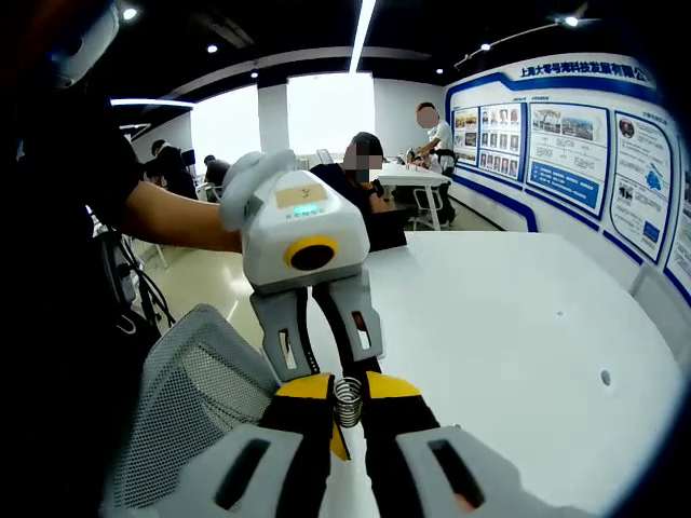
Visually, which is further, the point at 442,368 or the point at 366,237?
the point at 442,368

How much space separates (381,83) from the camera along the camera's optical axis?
3435 millimetres

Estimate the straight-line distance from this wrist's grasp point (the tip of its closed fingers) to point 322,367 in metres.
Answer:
0.220

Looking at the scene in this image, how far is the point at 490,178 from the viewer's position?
2.794m

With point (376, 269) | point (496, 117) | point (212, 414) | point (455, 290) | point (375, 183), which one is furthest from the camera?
point (496, 117)

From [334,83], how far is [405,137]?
1.848 m

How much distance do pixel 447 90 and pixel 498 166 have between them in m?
2.287

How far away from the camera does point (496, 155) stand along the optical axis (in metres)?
2.524

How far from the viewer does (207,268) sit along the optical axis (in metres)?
2.173

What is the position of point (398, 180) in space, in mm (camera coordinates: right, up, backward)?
(465, 813, -2010)

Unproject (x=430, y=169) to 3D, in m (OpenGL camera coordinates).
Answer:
(0.990, 1.190, -2.497)

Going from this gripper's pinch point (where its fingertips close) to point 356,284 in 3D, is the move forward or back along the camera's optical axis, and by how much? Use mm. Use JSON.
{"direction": "forward", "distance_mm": 34}

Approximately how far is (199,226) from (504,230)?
3431 millimetres

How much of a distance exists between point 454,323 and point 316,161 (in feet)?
13.751

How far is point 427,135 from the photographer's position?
12.923 feet

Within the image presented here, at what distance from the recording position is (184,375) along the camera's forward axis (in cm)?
18.4

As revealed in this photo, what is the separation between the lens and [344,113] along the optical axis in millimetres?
3781

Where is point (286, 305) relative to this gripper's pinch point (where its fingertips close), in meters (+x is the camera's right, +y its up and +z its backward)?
(-0.046, 0.036, -0.021)

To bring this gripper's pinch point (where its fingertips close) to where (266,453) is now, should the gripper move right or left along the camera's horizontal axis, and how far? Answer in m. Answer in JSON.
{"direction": "left", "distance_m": 0.027}

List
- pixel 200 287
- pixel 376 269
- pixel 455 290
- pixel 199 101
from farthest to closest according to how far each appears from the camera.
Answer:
pixel 199 101
pixel 200 287
pixel 376 269
pixel 455 290

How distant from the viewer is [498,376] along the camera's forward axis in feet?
0.894

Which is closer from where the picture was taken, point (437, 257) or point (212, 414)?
point (212, 414)

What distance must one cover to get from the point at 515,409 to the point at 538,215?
273.3 cm

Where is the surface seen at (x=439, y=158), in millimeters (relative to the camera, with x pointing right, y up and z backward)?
(1054, 1270, -2295)

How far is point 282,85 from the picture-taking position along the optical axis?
3399mm

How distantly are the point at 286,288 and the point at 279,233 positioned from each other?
0.182 feet

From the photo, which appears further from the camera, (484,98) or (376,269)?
(484,98)
